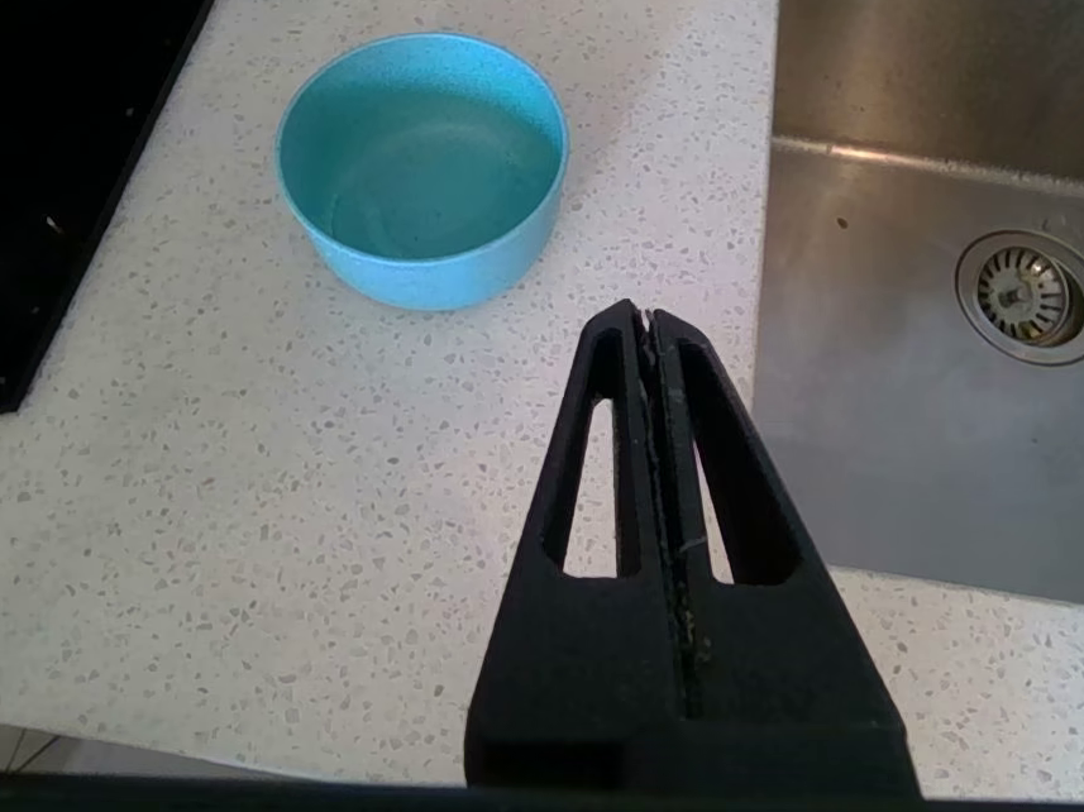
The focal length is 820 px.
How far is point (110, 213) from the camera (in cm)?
38.2
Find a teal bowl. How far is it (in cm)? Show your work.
Location: (420, 134)
Edges: (392, 305), (443, 33)
Apparent span = sqrt((443 - 392)^2 + (305 - 33)^2) = 277 px
Physical span: about 12.1 cm
Distance from the camera = focal length * physical span / apparent span = 820 * 12.1 / 277 = 35.8 cm
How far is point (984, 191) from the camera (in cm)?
56.9
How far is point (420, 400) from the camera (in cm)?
34.6
